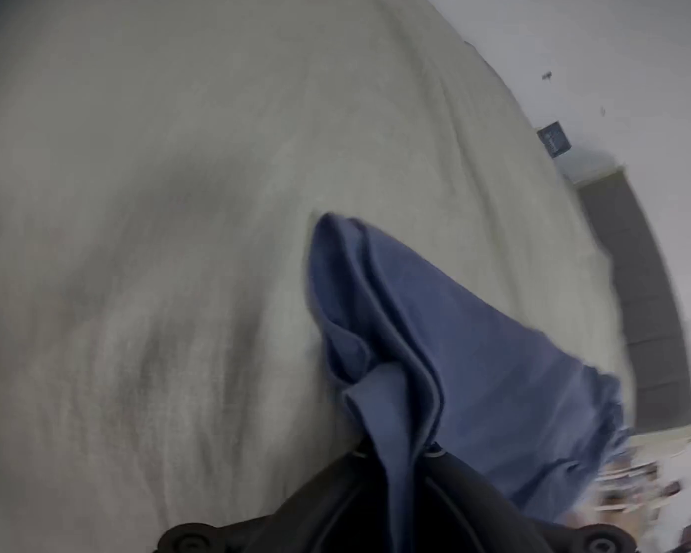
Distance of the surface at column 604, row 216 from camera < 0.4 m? no
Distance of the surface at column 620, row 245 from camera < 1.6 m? yes
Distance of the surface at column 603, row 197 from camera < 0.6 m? no
